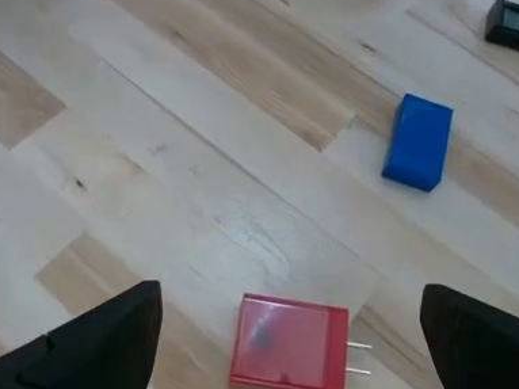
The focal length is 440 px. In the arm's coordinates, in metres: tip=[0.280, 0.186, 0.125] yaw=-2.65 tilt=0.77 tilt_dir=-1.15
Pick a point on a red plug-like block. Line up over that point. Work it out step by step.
Red plug-like block: pixel (287, 346)
Where the gripper would land: (259, 356)
Gap right in the image ≈ 0.014 m
Gap up in the image ≈ 0.005 m
Image right, in the arm's axes = (cos(yaw), sin(yaw)) = (cos(-2.65), sin(-2.65)) = (-0.882, -0.472)
Image up, in the arm's axes = (-sin(yaw), cos(yaw)) = (0.472, -0.882)
Move = gap right * image right + gap up * image up = 0.014 * (-0.882, -0.472) + 0.005 * (0.472, -0.882) = (-0.010, -0.011) m
Goal = tip + move = (0.280, 0.186) + (-0.010, -0.011) = (0.270, 0.175) m
Length of the move = sqrt((-0.010)^2 + (-0.011)^2) = 0.015 m
Already lined up (within 0.02 m)? 0.015 < 0.02, so yes
